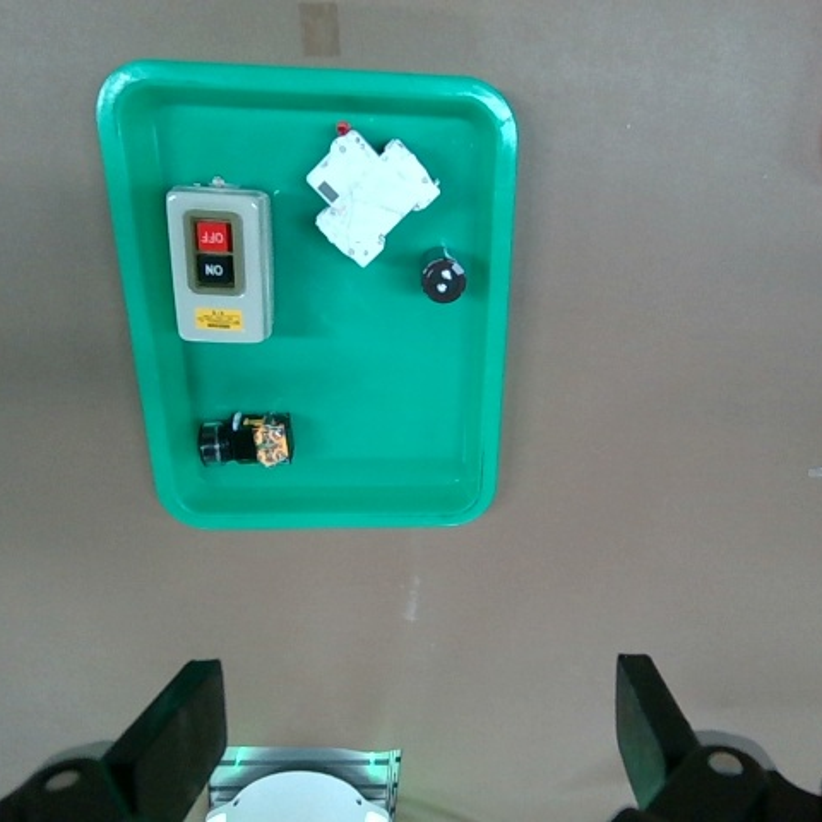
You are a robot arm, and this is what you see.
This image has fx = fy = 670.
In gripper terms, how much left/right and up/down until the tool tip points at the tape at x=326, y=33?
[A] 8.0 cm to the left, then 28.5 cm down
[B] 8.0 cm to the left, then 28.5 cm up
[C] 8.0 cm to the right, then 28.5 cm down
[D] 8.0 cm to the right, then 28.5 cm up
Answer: B
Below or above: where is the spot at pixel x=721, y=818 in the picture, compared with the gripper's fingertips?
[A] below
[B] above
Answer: A
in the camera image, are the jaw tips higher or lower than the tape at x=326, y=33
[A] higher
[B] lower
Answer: B
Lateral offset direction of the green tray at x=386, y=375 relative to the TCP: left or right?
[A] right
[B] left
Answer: B
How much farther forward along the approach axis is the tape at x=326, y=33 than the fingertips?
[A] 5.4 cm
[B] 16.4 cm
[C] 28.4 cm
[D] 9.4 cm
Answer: C
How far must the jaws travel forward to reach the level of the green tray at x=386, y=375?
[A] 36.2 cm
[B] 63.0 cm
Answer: A
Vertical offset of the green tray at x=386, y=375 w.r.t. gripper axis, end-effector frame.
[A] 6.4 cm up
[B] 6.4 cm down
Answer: A
